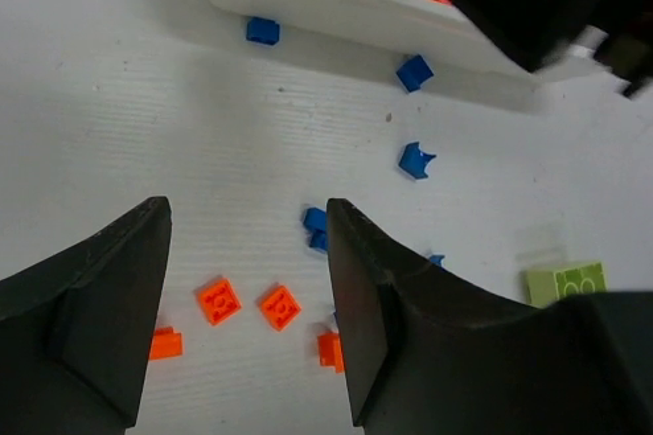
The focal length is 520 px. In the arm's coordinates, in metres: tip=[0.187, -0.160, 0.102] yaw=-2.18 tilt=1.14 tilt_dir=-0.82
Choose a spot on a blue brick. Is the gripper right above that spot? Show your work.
Blue brick: pixel (262, 32)
Spot straight below the gripper: (172, 230)
Offset right in the image ≈ 0.041 m
Offset up in the image ≈ 0.103 m
Image right, in the arm's axes = (cos(yaw), sin(yaw)) = (cos(-2.18), sin(-2.18)) = (-0.572, -0.820)
Image up, in the arm's axes = (-sin(yaw), cos(yaw)) = (0.820, -0.572)
Move = offset right × image right + offset up × image up = 0.041 × (-0.572, -0.820) + 0.103 × (0.820, -0.572) = (0.061, -0.093) m
Target = tip + move = (0.187, -0.160) + (0.061, -0.093) = (0.248, -0.253) m
Length of the move = √(0.061² + (-0.093)²) = 0.111 m
Lined up (within 0.02 m)? 0.111 ≥ 0.02, so no
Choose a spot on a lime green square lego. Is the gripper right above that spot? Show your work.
Lime green square lego: pixel (550, 283)
Spot straight below the gripper: (172, 230)
Offset right in the image ≈ 0.229 m
Offset up in the image ≈ -0.029 m
Image right, in the arm's axes = (cos(yaw), sin(yaw)) = (cos(-2.18), sin(-2.18)) = (-0.572, -0.820)
Image up, in the arm's axes = (-sin(yaw), cos(yaw)) = (0.820, -0.572)
Move = offset right × image right + offset up × image up = 0.229 × (-0.572, -0.820) + (-0.029) × (0.820, -0.572) = (-0.155, -0.171) m
Target = tip + move = (0.187, -0.160) + (-0.155, -0.171) = (0.032, -0.331) m
Length of the move = √((-0.155)² + (-0.171)²) = 0.231 m
Lined up (within 0.02 m)? 0.231 ≥ 0.02, so no
